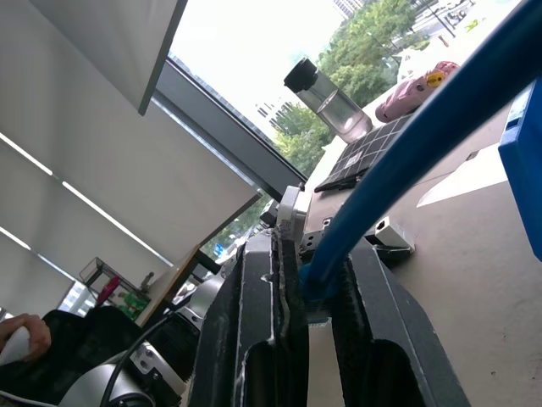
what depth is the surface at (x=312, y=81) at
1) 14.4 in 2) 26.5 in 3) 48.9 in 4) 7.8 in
2
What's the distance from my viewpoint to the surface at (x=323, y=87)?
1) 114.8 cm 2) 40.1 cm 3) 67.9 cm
3
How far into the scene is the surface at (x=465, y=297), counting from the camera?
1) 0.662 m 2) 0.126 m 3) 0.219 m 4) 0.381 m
3
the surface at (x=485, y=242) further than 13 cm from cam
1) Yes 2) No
1
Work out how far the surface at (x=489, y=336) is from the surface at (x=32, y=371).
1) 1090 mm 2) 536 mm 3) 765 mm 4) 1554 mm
1
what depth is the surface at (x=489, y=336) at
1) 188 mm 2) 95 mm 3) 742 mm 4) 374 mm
1
